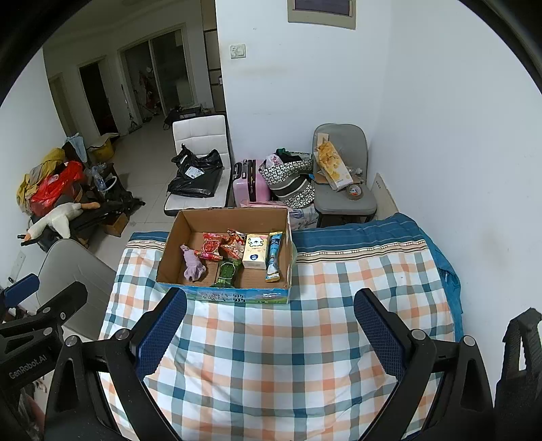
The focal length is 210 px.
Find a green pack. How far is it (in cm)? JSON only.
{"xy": [228, 271], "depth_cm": 53.5}
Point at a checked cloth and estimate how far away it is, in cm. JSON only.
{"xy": [288, 356], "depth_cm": 42.8}
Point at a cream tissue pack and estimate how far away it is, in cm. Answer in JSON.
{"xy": [256, 251], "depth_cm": 56.8}
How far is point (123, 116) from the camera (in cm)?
314.8
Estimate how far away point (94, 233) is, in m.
1.657
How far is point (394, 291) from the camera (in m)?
0.497
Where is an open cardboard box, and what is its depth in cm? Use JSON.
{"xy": [169, 253], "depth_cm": 53.5}
